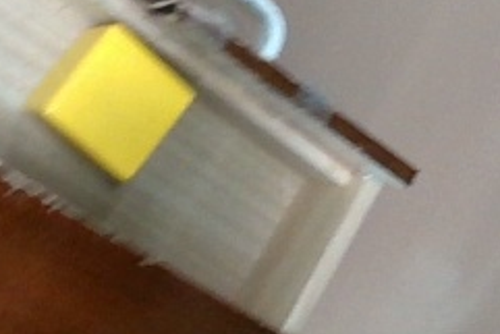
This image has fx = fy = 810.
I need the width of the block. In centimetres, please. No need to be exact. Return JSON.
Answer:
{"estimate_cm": 6}
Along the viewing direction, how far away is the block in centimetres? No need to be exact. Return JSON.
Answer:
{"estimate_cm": 36}
